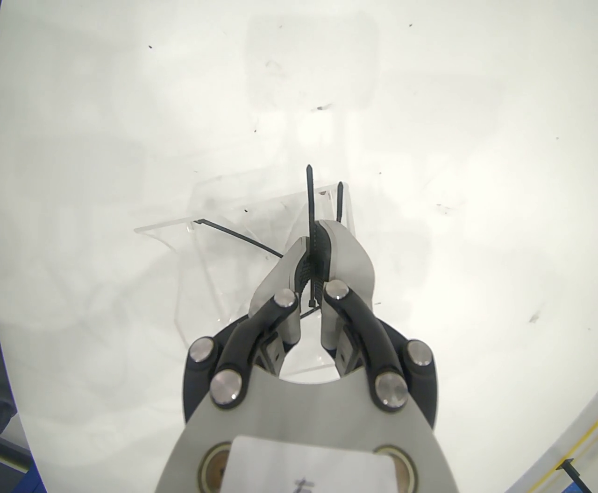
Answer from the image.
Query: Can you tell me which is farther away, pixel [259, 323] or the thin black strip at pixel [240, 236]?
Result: thin black strip at pixel [240, 236]
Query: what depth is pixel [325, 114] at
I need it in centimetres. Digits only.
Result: 11.6
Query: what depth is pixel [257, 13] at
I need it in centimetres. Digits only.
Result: 10.1
